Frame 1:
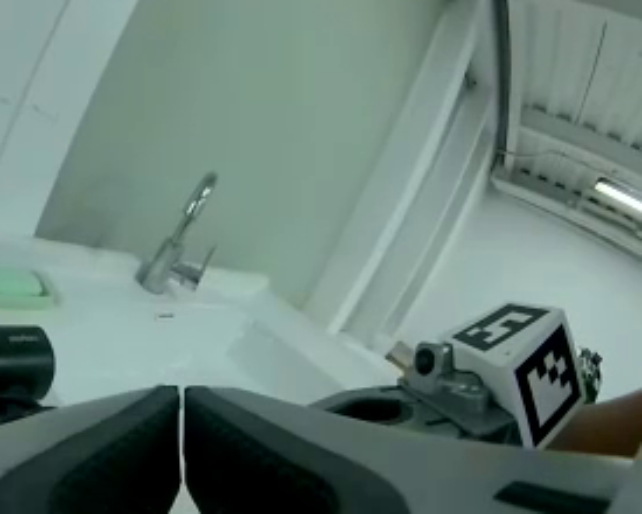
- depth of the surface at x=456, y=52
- Somewhere near 181.3 cm.
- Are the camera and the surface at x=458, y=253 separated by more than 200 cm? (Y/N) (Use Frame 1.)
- Y
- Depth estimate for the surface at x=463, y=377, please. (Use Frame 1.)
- Looks like 23.9 cm.
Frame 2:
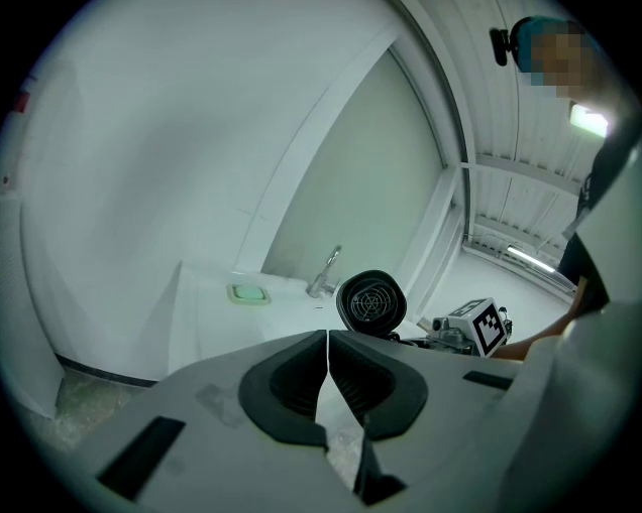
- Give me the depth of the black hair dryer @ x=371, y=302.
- 14.8 cm or so.
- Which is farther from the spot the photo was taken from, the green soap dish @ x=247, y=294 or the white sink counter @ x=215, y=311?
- The green soap dish is further away.
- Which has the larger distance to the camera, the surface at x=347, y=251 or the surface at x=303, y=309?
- I think the surface at x=347, y=251.
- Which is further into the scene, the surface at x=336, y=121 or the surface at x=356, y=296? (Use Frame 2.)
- Looks like the surface at x=336, y=121.
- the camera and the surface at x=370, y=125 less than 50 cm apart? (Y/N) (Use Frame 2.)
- N
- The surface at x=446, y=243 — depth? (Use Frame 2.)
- It's about 212.8 cm away.
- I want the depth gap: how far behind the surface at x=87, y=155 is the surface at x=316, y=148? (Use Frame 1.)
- By about 74.2 cm.
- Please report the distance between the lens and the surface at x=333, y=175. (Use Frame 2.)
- It's about 71.0 cm away.
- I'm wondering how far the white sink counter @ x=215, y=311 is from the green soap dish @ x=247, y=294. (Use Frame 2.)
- roughly 11.5 cm
